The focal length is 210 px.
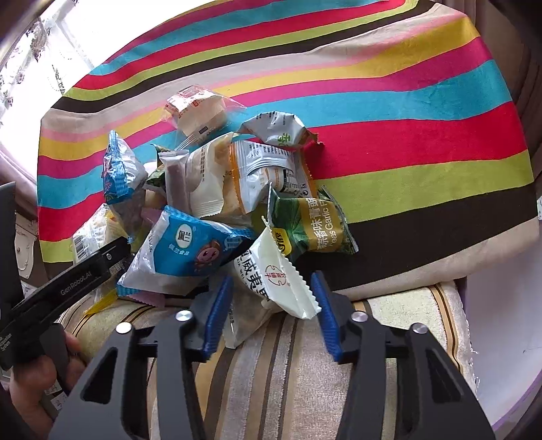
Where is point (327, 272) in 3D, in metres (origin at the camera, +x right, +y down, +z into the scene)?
(0.037, 0.033, 0.136)

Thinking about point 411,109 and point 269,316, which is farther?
point 411,109

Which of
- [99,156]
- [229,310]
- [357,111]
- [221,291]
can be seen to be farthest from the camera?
[99,156]

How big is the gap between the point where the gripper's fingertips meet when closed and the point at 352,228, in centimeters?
6.9

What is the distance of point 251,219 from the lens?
153 mm

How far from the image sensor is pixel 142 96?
30.9cm

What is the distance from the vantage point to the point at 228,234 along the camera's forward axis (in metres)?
0.129

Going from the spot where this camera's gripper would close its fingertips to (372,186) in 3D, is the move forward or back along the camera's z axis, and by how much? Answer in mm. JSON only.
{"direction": "forward", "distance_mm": 27}

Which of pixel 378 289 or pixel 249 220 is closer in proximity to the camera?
pixel 378 289

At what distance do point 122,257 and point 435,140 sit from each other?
0.331 metres

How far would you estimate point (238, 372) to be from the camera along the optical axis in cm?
9.1

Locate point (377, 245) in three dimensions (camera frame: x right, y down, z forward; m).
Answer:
(0.075, 0.015, 0.136)

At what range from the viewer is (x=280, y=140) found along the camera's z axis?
0.498ft

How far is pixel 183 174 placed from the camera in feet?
0.508

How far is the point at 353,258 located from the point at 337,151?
100 millimetres

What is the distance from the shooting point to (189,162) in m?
0.163

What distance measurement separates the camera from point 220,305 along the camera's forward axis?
9.0 cm

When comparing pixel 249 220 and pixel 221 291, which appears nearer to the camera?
pixel 221 291

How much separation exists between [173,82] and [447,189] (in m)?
0.467

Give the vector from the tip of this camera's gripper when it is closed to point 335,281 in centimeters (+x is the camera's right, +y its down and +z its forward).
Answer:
(4.2, 0.2, 0.3)

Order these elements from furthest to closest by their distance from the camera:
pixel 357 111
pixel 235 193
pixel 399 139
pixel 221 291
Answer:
1. pixel 357 111
2. pixel 399 139
3. pixel 235 193
4. pixel 221 291

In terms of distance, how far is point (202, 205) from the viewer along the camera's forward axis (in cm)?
15.3

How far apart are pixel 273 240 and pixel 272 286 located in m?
0.024

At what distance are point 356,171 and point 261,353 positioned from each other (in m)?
0.155

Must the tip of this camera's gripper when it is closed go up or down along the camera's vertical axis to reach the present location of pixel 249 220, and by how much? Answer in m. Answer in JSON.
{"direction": "up", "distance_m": 0.040}

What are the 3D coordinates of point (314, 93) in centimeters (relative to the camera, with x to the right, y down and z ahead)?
(5.3, -16.7, 22.3)

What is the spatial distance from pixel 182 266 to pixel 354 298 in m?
0.111
